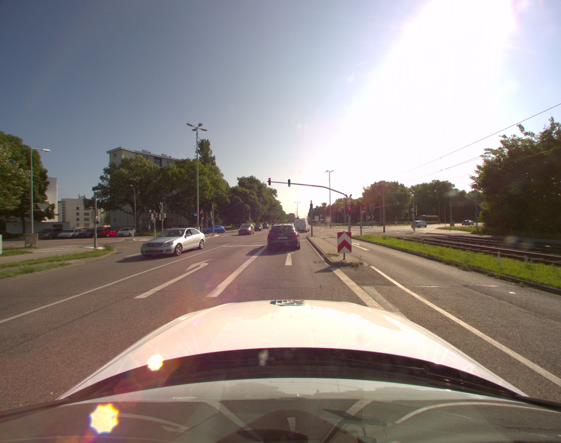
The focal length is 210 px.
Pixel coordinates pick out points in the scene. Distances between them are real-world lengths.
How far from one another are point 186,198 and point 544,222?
58.1 metres

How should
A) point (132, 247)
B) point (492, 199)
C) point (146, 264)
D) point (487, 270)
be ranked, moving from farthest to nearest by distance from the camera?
point (492, 199), point (132, 247), point (146, 264), point (487, 270)

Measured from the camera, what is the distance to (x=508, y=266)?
647 cm

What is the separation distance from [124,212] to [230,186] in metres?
30.4

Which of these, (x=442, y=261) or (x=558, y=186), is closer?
(x=442, y=261)

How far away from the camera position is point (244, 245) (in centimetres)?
1505

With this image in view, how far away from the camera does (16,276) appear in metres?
6.99

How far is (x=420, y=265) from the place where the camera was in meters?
7.14

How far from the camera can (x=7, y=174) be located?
19.6m

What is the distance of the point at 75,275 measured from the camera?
7.00 m

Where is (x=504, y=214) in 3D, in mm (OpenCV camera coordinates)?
(24268, -661, 23149)

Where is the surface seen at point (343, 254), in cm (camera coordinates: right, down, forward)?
(260, 146, 919)

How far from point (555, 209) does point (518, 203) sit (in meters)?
4.00

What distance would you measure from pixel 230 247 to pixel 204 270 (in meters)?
7.15

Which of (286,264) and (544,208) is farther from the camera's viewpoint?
(544,208)

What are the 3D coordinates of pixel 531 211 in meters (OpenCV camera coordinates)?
(24.06, -0.85, 20.46)

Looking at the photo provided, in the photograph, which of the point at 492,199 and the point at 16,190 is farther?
the point at 492,199

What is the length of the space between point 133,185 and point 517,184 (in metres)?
60.0

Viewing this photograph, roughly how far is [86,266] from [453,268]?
14085mm

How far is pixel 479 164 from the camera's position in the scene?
26.6m

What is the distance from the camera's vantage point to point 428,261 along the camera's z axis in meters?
7.99

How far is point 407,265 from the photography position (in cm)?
723

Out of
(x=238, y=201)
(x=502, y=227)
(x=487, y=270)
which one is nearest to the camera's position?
(x=487, y=270)
